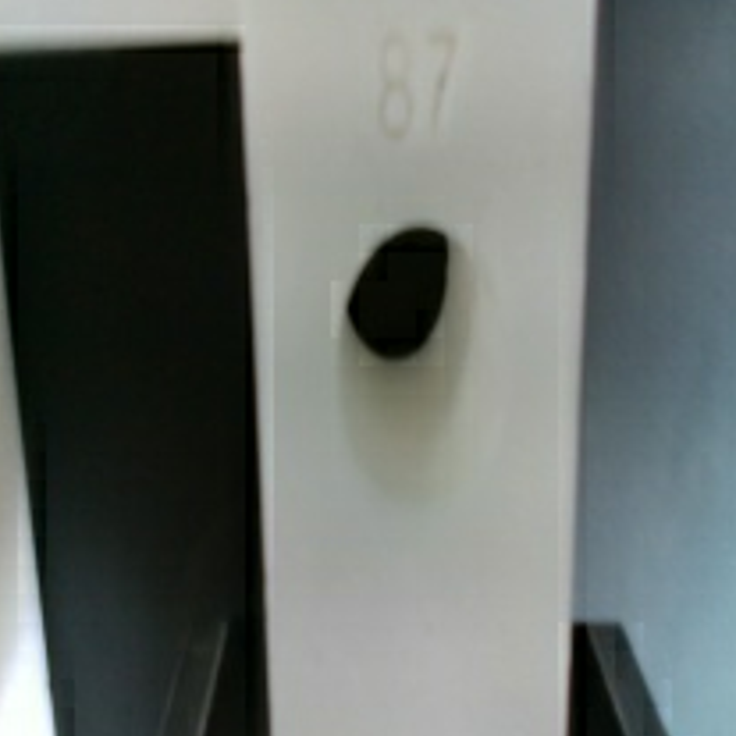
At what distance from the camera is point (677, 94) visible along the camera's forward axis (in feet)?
0.319

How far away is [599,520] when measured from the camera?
109 millimetres

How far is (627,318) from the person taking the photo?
10.3 cm

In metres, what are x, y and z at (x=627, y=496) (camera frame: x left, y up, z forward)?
(-0.050, -0.014, 0.109)

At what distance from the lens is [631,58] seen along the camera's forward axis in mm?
96

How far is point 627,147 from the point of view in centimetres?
9.8

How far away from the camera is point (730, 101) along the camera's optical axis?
9.8 centimetres

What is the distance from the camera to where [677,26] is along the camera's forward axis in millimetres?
95

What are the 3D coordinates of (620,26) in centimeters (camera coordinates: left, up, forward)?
(-4.3, 3.2, 9.5)

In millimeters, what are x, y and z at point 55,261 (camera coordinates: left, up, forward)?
(54, 10, 97)

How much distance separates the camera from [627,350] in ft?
0.342

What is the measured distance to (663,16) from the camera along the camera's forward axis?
3.74 inches
